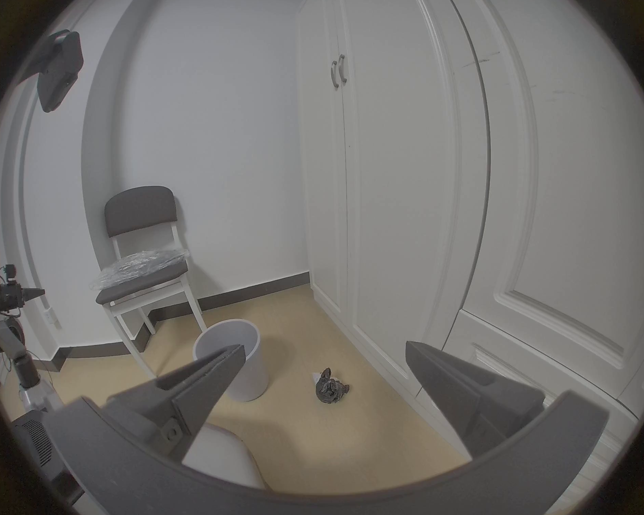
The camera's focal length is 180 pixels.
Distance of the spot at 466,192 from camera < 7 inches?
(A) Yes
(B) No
B

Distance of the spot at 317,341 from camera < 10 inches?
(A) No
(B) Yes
A

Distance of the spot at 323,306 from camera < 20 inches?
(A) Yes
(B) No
B

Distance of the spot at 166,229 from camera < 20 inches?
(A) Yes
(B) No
B

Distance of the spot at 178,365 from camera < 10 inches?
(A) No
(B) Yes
A

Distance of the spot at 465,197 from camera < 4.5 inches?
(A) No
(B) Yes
A

